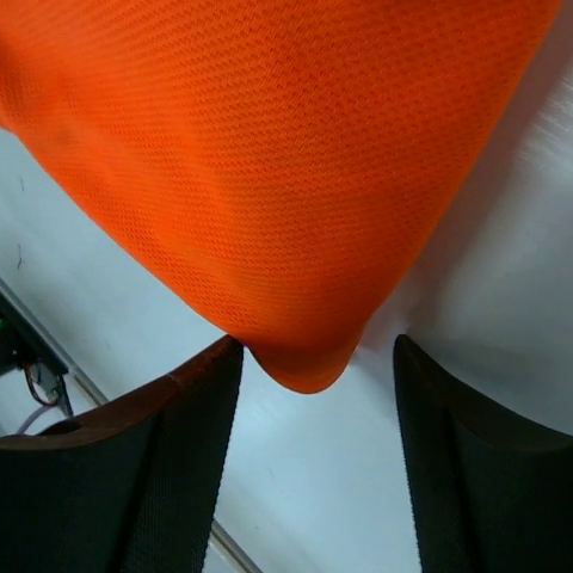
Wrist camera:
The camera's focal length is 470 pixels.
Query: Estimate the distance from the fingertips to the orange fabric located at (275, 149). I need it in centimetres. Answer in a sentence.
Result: Measured at the fingertips, my distance to the orange fabric located at (275, 149) is 7.0 centimetres.
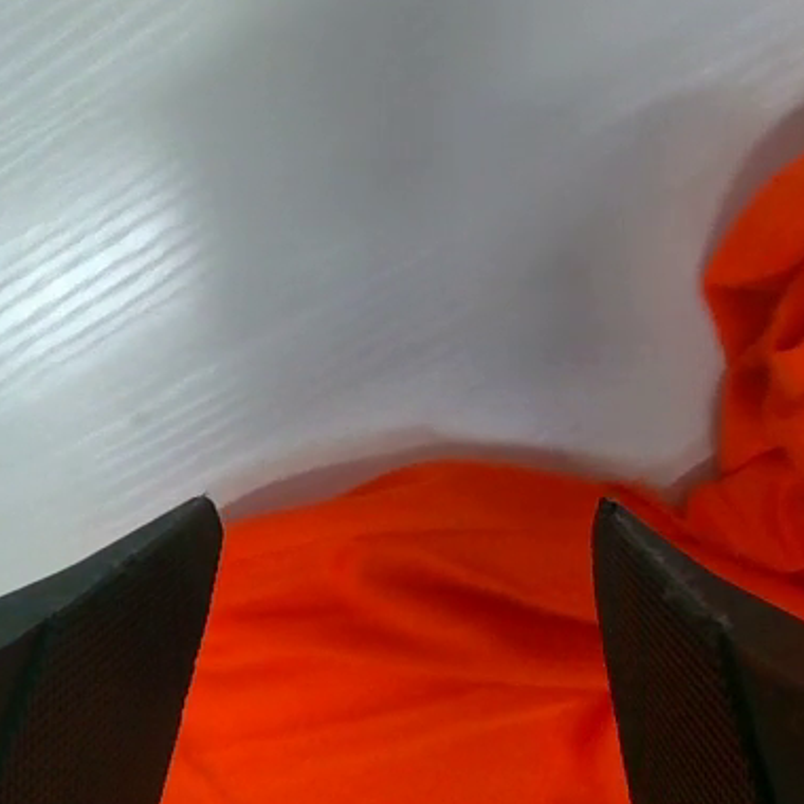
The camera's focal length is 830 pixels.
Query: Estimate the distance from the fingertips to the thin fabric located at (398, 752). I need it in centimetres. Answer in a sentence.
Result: Measured at the fingertips, my distance to the thin fabric located at (398, 752) is 14.6 centimetres.
